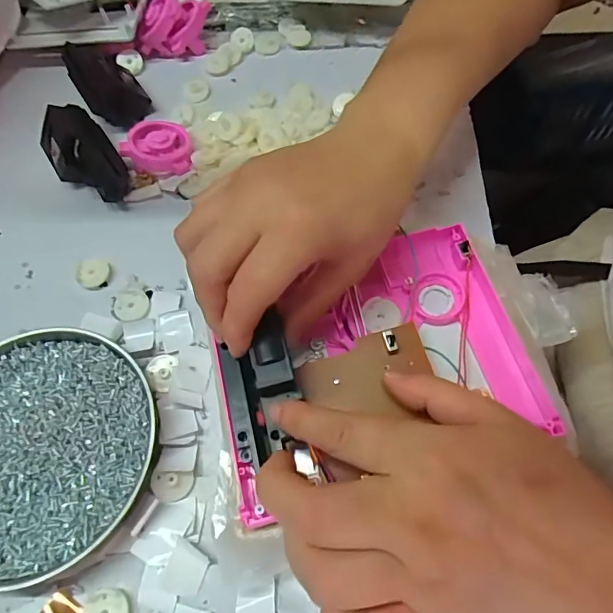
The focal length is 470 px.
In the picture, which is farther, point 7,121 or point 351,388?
point 7,121

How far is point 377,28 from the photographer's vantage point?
1.440 feet

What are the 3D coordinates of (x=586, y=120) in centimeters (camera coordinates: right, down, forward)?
(53.4, -35.5, 87.4)

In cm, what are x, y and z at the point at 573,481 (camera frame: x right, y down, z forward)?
(10.4, 6.8, 18.2)

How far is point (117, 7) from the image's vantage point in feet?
1.425

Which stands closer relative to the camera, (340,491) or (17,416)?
(340,491)

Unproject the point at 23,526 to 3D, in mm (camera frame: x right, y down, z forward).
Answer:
(-153, 119, 260)

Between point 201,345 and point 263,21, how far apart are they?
34.2 centimetres

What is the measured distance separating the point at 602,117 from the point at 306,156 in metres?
0.906

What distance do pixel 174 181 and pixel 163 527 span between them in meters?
0.245

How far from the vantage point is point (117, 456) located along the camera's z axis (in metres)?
0.270

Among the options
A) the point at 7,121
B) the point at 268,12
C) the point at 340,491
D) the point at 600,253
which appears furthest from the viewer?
the point at 268,12

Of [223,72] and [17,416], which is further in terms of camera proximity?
[223,72]

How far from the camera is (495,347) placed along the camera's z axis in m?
0.264

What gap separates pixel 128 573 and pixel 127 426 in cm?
7.6

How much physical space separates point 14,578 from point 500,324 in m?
0.289

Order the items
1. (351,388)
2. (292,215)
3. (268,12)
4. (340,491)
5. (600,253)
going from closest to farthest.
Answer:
(340,491)
(292,215)
(351,388)
(600,253)
(268,12)

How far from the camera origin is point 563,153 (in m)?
0.934

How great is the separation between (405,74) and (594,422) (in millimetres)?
251

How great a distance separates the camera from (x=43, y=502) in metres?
0.264

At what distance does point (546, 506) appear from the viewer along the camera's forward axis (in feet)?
0.570

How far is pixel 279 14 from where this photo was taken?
1.499ft

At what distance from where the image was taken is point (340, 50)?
43.8 centimetres
